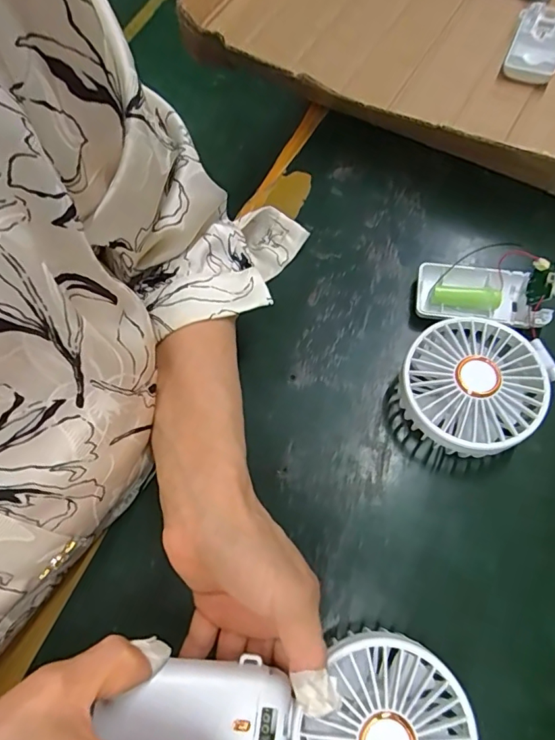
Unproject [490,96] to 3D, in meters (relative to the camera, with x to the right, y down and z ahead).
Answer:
(0.196, -0.250, 0.437)

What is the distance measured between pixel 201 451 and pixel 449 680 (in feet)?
0.541

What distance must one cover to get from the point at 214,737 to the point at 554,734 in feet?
0.607

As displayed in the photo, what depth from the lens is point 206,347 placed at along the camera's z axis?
0.270m

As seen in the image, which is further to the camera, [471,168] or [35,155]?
[471,168]

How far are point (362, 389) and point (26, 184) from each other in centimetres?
23.4

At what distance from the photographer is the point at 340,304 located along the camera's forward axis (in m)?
0.360

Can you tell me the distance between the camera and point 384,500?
301 millimetres

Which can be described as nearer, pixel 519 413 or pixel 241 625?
pixel 241 625

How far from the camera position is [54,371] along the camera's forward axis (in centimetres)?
18.8

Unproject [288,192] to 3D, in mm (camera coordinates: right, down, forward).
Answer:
(9, -150, 406)

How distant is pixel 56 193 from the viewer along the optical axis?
18.3cm

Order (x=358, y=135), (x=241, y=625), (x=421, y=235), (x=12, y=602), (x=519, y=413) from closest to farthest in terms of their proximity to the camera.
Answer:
(x=12, y=602)
(x=241, y=625)
(x=519, y=413)
(x=421, y=235)
(x=358, y=135)

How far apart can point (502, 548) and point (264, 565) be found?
16.5 centimetres

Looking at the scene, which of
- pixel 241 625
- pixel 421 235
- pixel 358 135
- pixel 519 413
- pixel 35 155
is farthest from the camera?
pixel 358 135

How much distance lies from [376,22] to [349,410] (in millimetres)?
416

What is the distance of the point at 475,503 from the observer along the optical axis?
297 mm

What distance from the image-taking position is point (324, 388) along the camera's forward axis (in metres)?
0.337

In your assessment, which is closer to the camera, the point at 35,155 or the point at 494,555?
the point at 35,155

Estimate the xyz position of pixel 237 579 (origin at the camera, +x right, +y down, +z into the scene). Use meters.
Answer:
(-0.018, 0.095, 0.211)

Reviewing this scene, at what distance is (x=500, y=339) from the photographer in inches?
12.23

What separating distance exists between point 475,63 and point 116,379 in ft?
1.541

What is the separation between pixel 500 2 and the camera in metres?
0.481
